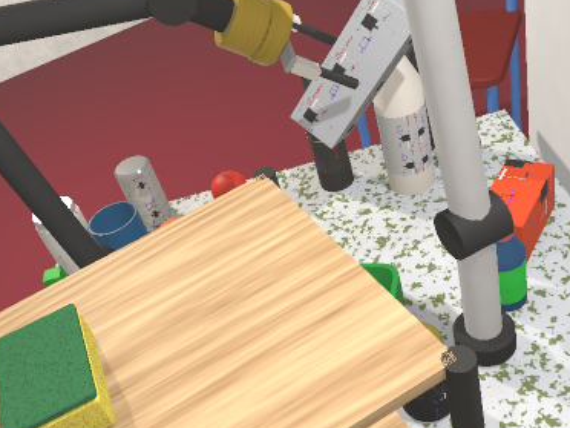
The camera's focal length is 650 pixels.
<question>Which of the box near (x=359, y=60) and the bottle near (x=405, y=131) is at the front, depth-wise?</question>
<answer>The box</answer>
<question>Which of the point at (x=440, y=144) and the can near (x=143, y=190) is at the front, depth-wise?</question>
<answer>The point at (x=440, y=144)</answer>
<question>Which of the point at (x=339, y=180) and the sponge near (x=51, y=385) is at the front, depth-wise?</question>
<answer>The sponge near (x=51, y=385)</answer>
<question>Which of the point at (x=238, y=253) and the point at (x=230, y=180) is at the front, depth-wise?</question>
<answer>The point at (x=238, y=253)</answer>
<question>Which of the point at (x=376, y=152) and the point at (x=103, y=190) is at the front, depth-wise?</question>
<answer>The point at (x=376, y=152)</answer>
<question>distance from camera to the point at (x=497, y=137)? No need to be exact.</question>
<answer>1149 millimetres</answer>
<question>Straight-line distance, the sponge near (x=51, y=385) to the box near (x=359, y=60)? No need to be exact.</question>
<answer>579 millimetres</answer>
